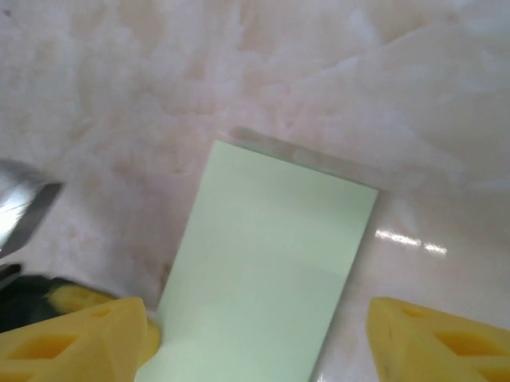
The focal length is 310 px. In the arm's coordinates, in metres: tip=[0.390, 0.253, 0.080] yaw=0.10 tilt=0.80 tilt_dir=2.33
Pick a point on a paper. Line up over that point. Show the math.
Paper: pixel (271, 255)
Spot straight below the gripper: (336, 283)
Gap right in the picture ≈ -0.036 m
Gap up in the picture ≈ 0.014 m
Picture right, in the arm's axes = (cos(yaw), sin(yaw)) = (cos(0.10), sin(0.10)) = (0.995, 0.100)
Picture up, in the arm's axes = (-sin(yaw), cos(yaw)) = (-0.100, 0.995)
Move = gap right × picture right + gap up × picture up = -0.036 × (0.995, 0.100) + 0.014 × (-0.100, 0.995) = (-0.037, 0.010) m
Goal = tip + move = (0.390, 0.253) + (-0.037, 0.010) = (0.353, 0.263) m
Length of the move = √((-0.037)² + 0.010²) = 0.038 m
Lined up already (within 0.02 m)? 0.038 ≥ 0.02, so no
